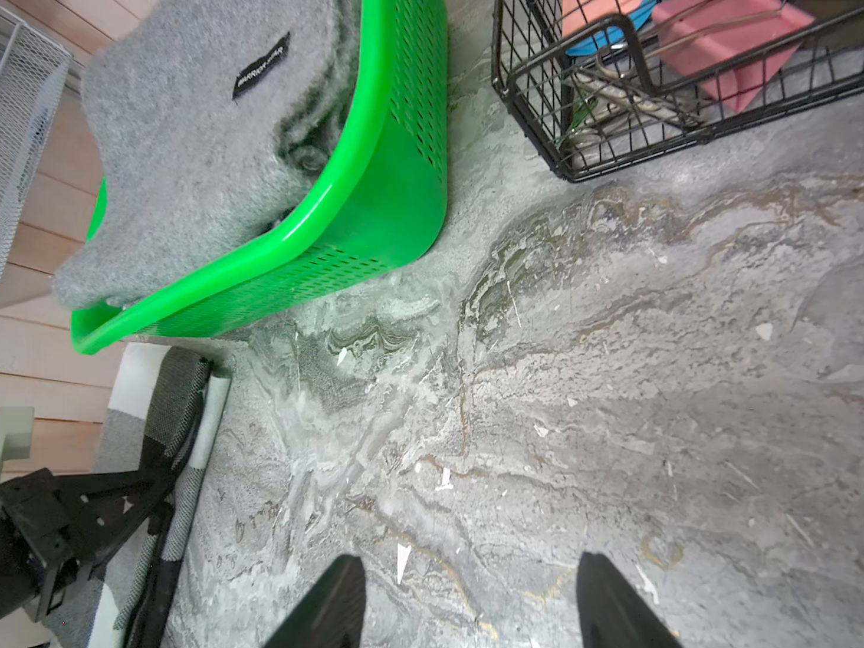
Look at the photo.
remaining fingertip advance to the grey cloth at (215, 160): 178 mm
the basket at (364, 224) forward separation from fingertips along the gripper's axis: 141 mm
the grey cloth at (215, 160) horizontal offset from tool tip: 149 mm left
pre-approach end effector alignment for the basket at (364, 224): 59 mm left, 52 mm up
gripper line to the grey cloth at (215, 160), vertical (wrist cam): 78 mm up
